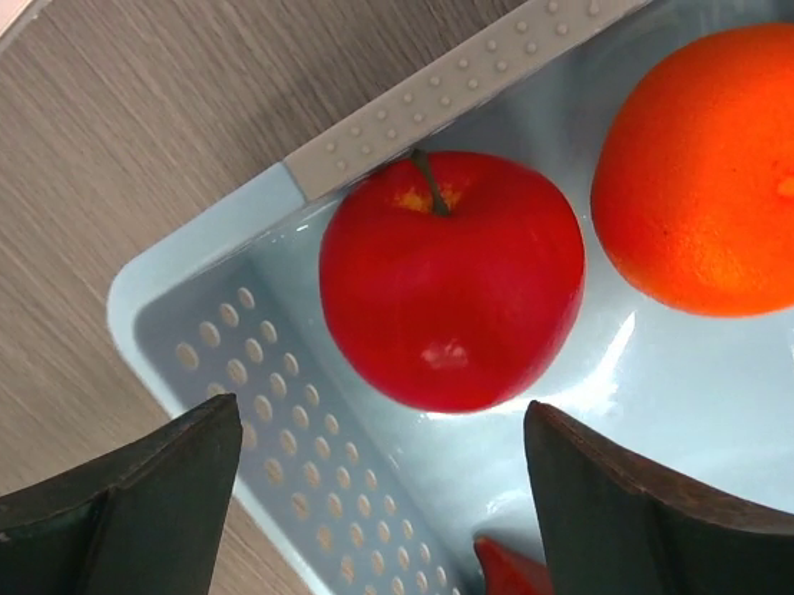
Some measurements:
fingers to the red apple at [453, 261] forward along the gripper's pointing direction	3 centimeters
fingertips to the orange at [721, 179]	10 centimeters
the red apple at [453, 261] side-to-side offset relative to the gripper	2 centimeters to the right
